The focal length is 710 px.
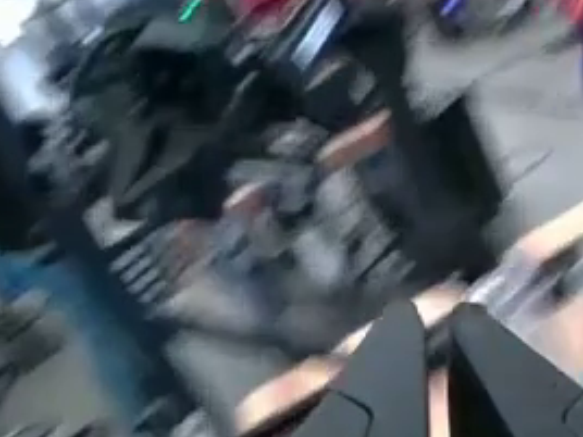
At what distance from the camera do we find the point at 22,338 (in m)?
3.733

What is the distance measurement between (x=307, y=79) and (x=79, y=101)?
0.188 metres

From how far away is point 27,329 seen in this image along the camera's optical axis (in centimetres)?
371.3

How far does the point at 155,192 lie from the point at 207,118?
0.065m

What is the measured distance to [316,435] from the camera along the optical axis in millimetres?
66

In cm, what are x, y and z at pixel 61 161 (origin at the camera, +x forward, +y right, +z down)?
(47.3, -14.5, -3.6)

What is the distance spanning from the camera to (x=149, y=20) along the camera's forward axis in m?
0.496

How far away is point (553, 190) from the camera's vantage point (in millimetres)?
3057

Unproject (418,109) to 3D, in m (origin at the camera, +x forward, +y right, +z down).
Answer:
(0.786, 0.146, -0.123)

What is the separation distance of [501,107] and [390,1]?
3997 millimetres

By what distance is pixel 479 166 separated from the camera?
310.0 cm

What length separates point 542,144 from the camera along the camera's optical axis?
3.623 metres

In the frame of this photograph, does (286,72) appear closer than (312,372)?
Yes

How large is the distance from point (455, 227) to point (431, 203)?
1.61 inches

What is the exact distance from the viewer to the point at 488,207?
3144mm

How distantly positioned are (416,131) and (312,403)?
0.359m

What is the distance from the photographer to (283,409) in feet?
2.961

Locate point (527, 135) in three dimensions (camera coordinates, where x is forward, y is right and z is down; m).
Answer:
(3.838, 1.336, -0.467)

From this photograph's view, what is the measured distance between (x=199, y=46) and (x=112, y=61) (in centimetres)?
7.3
